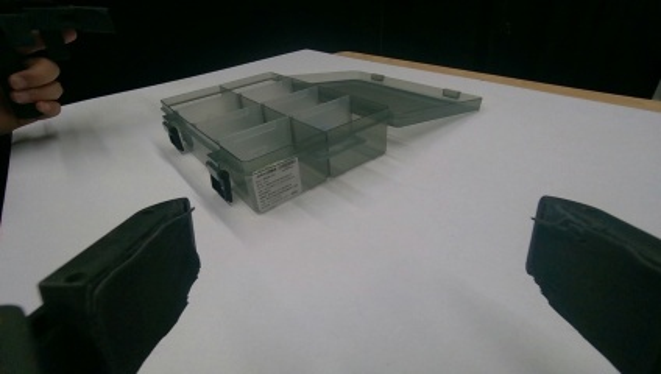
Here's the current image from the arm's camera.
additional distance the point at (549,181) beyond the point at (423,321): 8.6 cm.
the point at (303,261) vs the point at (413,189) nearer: The point at (303,261).
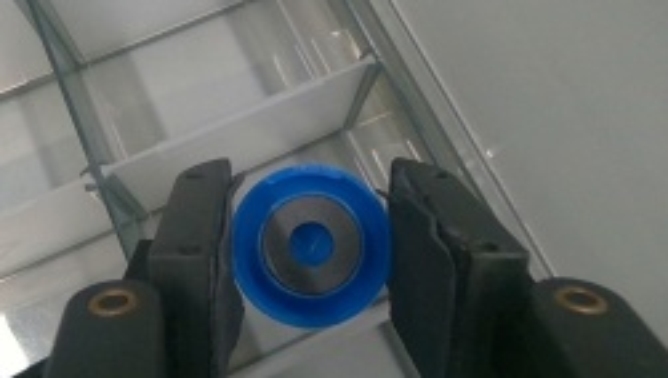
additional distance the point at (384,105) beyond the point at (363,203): 7.2 cm.
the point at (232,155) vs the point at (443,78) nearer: The point at (232,155).
